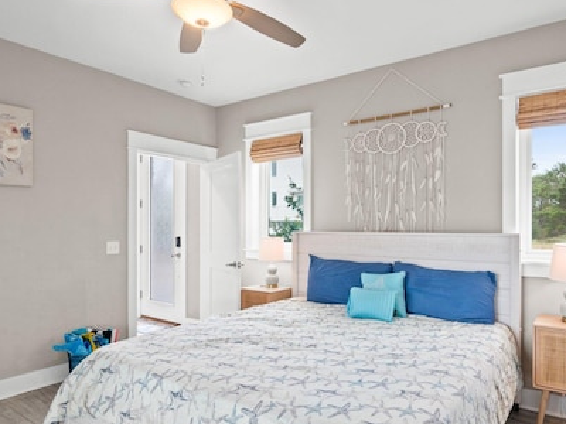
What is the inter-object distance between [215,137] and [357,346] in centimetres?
347

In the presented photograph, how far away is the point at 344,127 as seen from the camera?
3.86 metres

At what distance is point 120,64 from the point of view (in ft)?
12.5

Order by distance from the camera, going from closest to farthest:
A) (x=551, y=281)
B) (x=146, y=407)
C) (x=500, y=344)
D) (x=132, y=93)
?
(x=146, y=407) → (x=500, y=344) → (x=551, y=281) → (x=132, y=93)

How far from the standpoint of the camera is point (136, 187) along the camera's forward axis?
417 centimetres

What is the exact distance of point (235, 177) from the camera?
169 inches

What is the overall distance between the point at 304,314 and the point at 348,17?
2.10 meters

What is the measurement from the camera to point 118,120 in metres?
4.08

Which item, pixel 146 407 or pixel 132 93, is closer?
pixel 146 407

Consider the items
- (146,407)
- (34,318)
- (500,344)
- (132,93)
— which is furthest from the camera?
(132,93)

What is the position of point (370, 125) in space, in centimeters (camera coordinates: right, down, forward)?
(79, -77, 369)

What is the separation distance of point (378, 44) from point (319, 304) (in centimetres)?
212

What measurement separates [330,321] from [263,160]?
2233 millimetres

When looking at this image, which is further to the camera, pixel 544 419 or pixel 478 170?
pixel 478 170

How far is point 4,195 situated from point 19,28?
122cm

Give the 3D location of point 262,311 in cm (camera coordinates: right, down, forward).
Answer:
(-15, 77, 311)

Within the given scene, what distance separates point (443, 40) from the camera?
312 centimetres

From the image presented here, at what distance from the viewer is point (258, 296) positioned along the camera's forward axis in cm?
396

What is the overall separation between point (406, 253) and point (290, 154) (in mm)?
1629

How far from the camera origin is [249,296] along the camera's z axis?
4.03m

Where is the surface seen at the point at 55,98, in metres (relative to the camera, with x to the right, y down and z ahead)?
(-1.87, -0.93, 3.66)

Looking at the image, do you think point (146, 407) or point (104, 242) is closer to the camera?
point (146, 407)

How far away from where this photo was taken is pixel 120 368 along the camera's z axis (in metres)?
2.01
